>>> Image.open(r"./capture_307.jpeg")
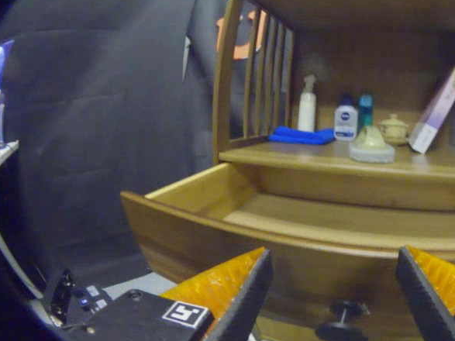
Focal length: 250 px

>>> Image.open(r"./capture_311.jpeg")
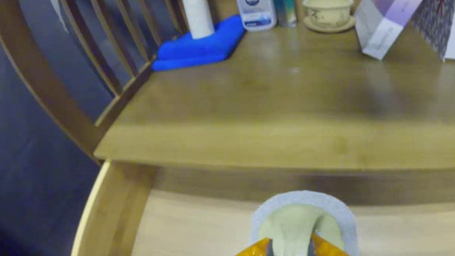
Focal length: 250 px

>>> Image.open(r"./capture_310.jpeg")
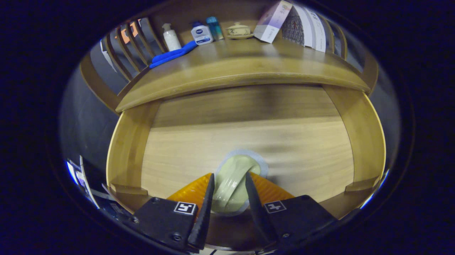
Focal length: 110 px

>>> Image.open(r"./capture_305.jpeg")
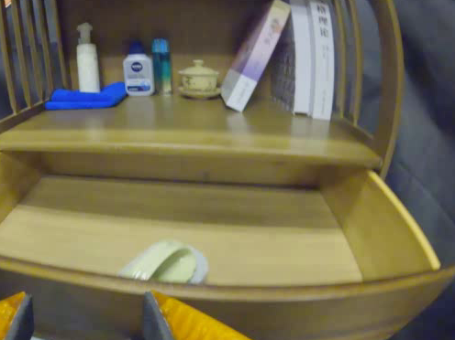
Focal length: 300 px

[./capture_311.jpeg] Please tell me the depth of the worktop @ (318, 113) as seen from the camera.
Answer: It's about 23.8 cm away.
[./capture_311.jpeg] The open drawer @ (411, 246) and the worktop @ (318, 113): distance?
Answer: Roughly 21.5 cm.
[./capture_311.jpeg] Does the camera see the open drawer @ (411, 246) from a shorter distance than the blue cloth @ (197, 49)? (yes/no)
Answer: yes
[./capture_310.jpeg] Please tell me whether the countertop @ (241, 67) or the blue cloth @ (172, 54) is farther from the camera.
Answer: My answer is the blue cloth.
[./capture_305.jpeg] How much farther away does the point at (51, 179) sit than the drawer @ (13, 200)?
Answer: The point at (51, 179) sits 9.3 cm further back.
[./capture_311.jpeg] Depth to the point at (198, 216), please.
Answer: I'd say 32.5 cm.
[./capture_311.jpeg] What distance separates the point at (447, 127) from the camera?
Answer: The point at (447, 127) sits about 17.5 cm away.
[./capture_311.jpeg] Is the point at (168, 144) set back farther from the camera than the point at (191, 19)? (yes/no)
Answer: no
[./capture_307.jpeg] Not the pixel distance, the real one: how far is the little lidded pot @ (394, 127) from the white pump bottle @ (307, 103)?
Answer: Somewhere around 24.1 cm.
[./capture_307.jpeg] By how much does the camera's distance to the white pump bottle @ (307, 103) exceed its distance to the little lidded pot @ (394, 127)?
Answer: The white pump bottle @ (307, 103) is farther by 14.4 cm.
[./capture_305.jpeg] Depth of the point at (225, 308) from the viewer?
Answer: The depth is 15.2 cm.
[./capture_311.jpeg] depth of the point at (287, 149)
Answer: I'd estimate 21.8 cm.
